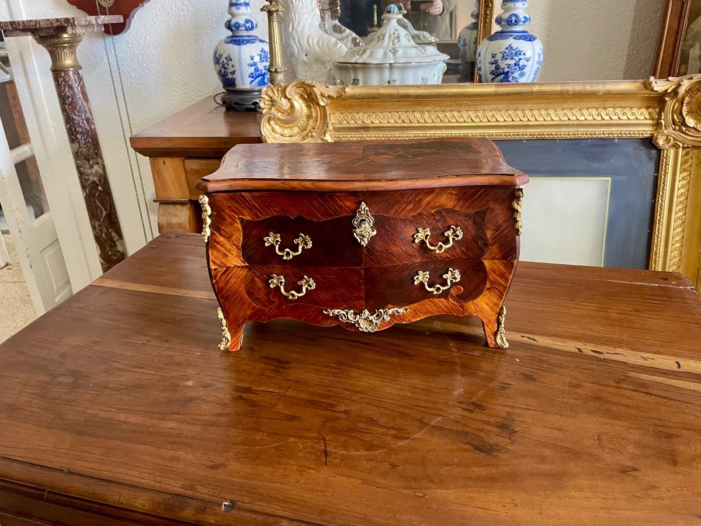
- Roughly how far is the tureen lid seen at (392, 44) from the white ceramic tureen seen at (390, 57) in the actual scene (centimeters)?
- Around 3.6 centimeters, point to point.
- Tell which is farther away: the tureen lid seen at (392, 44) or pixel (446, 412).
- The tureen lid seen at (392, 44), by depth.
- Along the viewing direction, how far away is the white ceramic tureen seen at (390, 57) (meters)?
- 1.579 meters or so.
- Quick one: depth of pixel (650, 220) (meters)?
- Around 1.542 meters.
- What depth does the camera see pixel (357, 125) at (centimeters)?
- Maybe 155.2 centimeters.
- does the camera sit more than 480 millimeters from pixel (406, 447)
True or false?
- True
